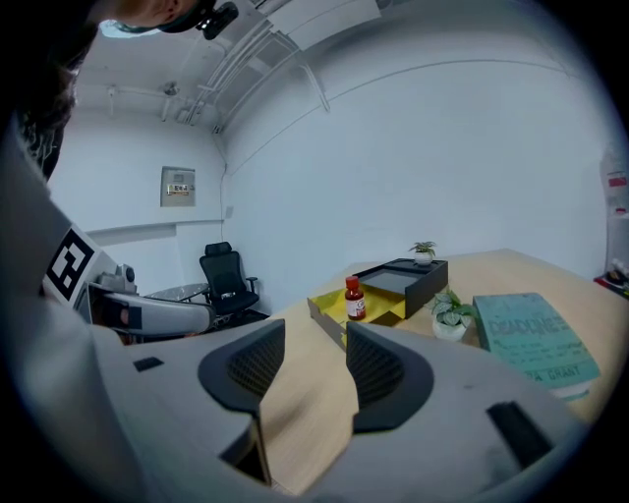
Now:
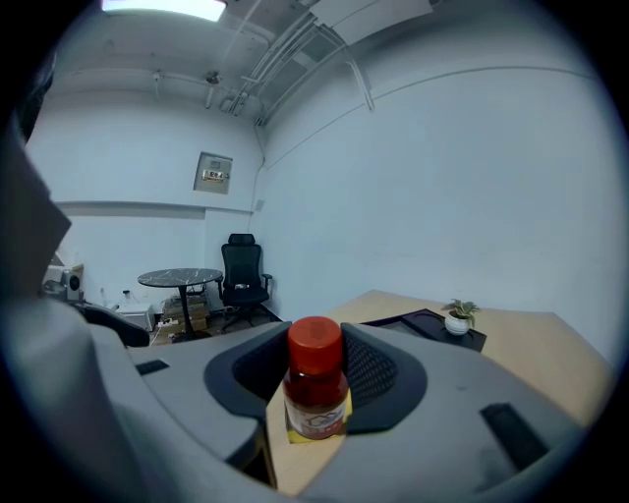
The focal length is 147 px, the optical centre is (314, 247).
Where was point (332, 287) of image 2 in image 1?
[317, 271]
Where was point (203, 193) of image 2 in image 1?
[171, 208]
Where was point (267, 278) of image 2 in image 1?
[252, 281]
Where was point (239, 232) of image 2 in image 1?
[214, 242]
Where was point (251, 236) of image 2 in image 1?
[226, 244]
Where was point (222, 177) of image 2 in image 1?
[187, 189]
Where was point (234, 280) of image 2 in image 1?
[219, 290]
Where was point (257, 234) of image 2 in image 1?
[231, 241]
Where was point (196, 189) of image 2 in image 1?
[162, 205]
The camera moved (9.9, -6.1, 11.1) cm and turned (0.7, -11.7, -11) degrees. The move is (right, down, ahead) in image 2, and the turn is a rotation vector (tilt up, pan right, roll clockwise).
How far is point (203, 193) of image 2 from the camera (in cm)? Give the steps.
In image 1: (171, 208)
Lens distortion: too large to triangulate
Depth ≈ 163.2 cm
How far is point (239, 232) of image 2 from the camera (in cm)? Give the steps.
In image 1: (214, 242)
Lens distortion: too large to triangulate
Depth ≈ 201.1 cm
